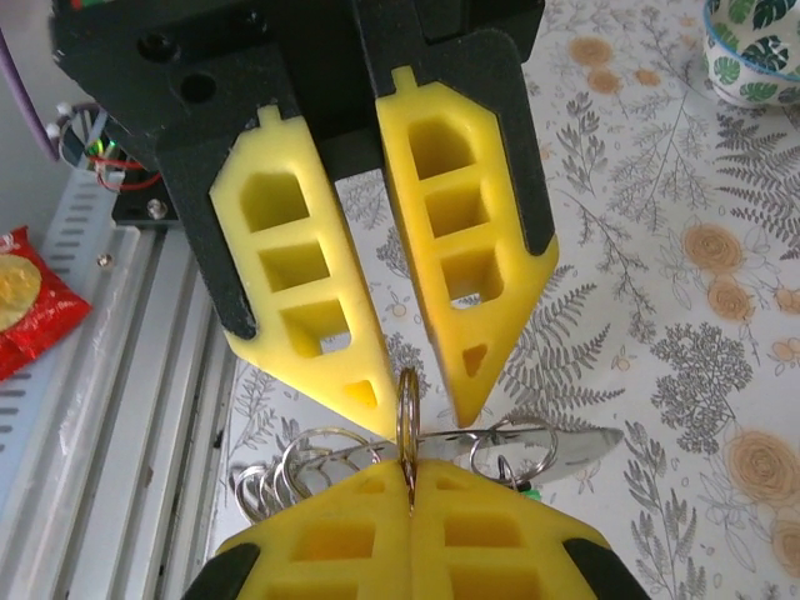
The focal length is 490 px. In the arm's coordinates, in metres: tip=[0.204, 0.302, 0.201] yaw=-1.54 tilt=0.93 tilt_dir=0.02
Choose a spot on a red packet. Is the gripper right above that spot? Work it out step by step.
Red packet: at (40, 309)
Where the gripper would land: (403, 532)
Offset right in the picture ≈ -0.225 m
Offset up in the picture ≈ 0.128 m
Picture right, in the arm's axes = (cos(yaw), sin(yaw)) = (cos(-1.54), sin(-1.54)) = (0.031, -1.000)
Picture up, in the arm's axes = (-sin(yaw), cos(yaw)) = (1.000, 0.031)
Move = offset right × picture right + offset up × picture up = -0.225 × (0.031, -1.000) + 0.128 × (1.000, 0.031) = (0.121, 0.229) m
New position = tip + move = (0.204, 0.302) + (0.121, 0.229) = (0.325, 0.531) m
Distance to move = √(0.121² + 0.229²) = 0.259 m
Lined up (within 0.02 m)? 0.259 ≥ 0.02, so no
